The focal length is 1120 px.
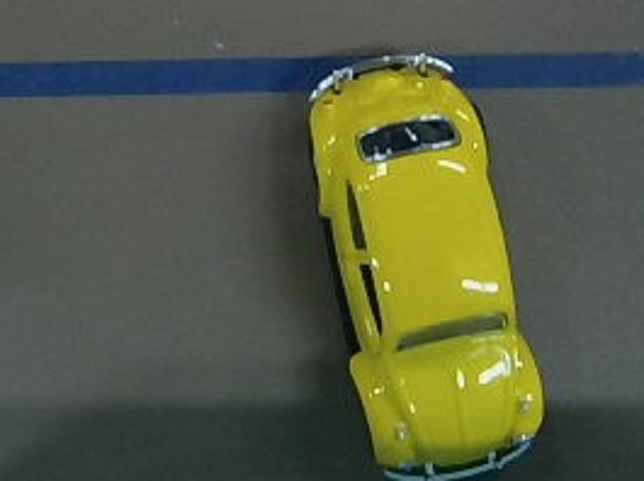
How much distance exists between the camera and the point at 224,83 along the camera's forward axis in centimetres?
31.7

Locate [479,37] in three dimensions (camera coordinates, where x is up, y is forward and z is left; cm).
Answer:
(5.9, 32.3, -4.5)

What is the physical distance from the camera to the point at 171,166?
316 millimetres

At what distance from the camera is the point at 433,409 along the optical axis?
0.294 meters

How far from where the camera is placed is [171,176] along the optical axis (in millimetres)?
316

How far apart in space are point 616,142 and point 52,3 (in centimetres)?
16.6

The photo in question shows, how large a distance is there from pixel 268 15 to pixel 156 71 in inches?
1.42

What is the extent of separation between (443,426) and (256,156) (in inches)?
3.49

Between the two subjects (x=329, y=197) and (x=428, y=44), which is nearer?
(x=329, y=197)

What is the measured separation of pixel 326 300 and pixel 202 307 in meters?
0.035

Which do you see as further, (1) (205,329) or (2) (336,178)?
(1) (205,329)

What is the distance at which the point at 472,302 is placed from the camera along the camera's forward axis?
0.296m

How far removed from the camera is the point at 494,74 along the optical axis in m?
0.324

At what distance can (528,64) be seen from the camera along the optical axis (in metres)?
0.325

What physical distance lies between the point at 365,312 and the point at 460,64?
0.259ft

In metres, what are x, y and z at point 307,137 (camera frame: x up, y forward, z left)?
(0.029, 0.319, 0.004)

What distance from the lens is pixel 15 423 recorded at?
1.031 feet

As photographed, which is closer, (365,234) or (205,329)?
(365,234)

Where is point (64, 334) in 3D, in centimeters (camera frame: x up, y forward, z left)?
(-2.6, 31.4, 7.2)

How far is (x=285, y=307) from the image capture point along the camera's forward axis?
32.0cm

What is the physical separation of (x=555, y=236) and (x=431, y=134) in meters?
0.055
